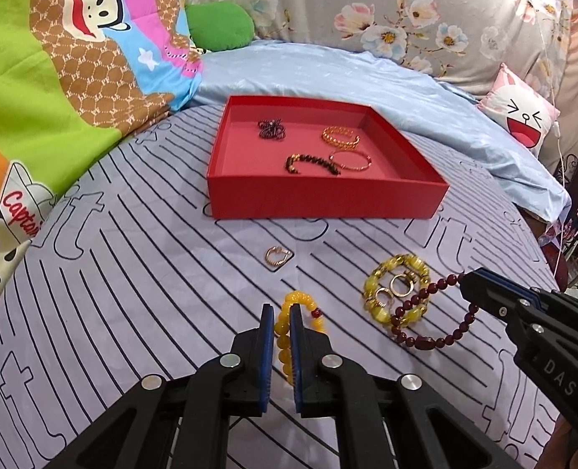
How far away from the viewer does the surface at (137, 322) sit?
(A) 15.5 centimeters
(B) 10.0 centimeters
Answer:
A
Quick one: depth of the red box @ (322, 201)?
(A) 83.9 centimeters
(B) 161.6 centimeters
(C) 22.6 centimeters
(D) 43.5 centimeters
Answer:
C
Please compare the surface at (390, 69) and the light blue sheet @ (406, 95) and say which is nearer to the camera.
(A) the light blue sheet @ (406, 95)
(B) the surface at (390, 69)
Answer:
A
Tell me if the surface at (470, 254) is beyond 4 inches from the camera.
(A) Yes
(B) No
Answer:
A
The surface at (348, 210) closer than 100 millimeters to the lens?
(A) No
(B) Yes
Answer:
A
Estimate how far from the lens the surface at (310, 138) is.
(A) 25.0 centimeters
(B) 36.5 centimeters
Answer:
B
